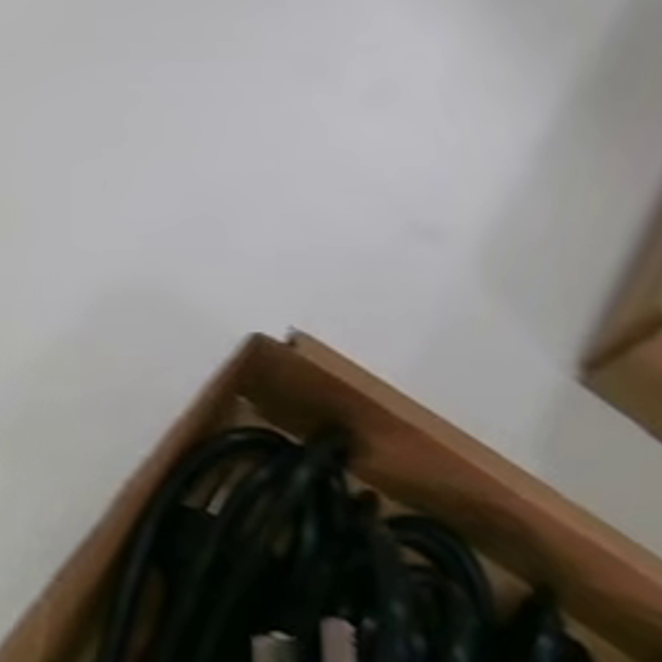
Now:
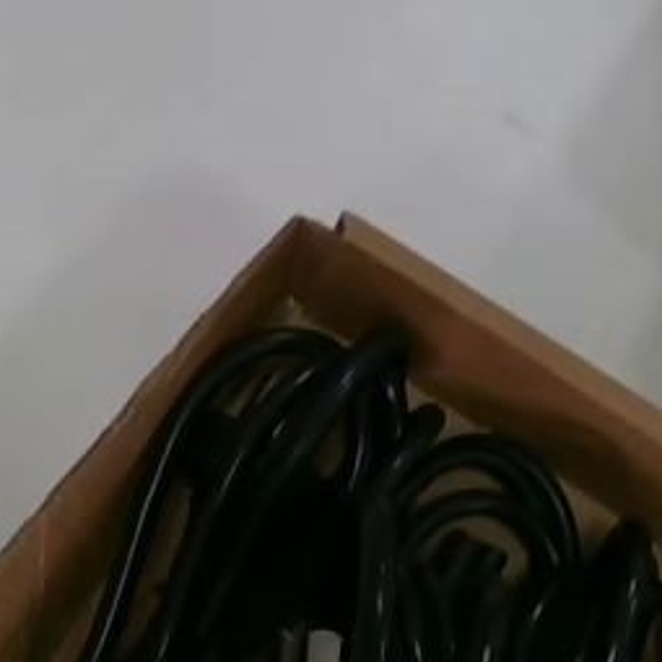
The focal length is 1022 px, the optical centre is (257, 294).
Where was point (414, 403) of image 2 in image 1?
[353, 491]
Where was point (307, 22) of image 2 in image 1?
[247, 144]
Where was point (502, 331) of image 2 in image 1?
[430, 429]
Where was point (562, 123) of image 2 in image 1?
[469, 235]
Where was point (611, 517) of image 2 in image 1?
[521, 584]
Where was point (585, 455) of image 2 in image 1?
[499, 533]
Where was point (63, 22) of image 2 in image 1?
[28, 142]
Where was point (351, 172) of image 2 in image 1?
[289, 280]
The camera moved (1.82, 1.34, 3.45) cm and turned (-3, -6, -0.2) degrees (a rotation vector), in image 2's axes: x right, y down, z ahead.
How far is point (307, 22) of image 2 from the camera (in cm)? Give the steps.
In image 1: (247, 144)
Lens distortion: small
Corrected for the turn = (247, 144) rotated by (3, 6, 0.2) degrees = (355, 88)
Parallax in y = 88 − 22 = 66 px
Pixels from centre = 88 − 294 = -206 px
Depth = (focal length × move down − pixels from centre × move ahead) / parallax = (1022 × 1.34 − (-206) × 3.45) / 66 = (1369.48 − (-710.7)) / 66 = 2080.18 / 66 = 31.5 cm
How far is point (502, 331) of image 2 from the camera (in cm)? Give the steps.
In image 1: (430, 429)
Lens distortion: small
Corrected for the turn = (430, 429) rotated by (3, 6, 0.2) degrees = (541, 378)
Parallax in y = 378 − 331 = 47 px
Pixels from centre = 378 − 294 = 84 px
Depth = (focal length × move down − pixels from centre × move ahead) / parallax = (1022 × 1.34 − 84 × 3.45) / 47 = (1369.48 − 289.8) / 47 = 1079.68 / 47 = 23.0 cm
